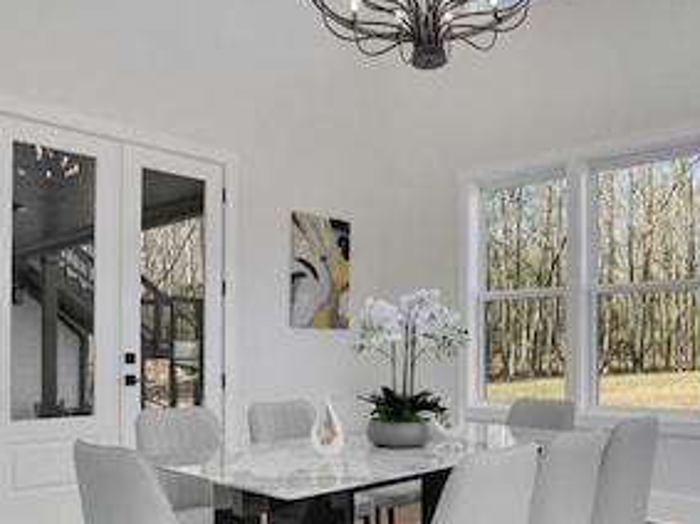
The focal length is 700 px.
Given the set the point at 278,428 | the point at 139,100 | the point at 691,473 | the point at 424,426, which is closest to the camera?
the point at 424,426

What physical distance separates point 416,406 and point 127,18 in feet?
11.0

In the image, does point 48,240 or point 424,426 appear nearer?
point 424,426

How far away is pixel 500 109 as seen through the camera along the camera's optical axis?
17.7 ft

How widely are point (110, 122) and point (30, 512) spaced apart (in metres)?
2.36

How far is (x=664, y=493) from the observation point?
4097 mm

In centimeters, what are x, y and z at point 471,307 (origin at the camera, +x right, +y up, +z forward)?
(97, -37, 542)

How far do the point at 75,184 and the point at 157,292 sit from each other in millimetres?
800

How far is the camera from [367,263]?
19.6ft

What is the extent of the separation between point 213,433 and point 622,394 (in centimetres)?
286

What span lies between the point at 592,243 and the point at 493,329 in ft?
3.41

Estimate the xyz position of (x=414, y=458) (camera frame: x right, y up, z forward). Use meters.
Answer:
(0.23, -0.70, 2.39)

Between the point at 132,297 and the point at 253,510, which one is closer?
the point at 253,510

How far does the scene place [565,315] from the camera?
16.0 ft

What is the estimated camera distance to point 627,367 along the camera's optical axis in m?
4.52

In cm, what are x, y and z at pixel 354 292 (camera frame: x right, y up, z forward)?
(7, -28, 587)

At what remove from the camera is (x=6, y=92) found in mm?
4273

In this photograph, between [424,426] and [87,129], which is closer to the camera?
[424,426]

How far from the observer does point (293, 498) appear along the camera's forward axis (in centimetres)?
182

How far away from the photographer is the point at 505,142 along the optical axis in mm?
5332

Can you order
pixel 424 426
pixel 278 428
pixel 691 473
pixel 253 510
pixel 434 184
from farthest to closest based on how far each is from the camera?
pixel 434 184
pixel 691 473
pixel 278 428
pixel 424 426
pixel 253 510

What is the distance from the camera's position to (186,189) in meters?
4.98

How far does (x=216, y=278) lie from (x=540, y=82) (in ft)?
8.87
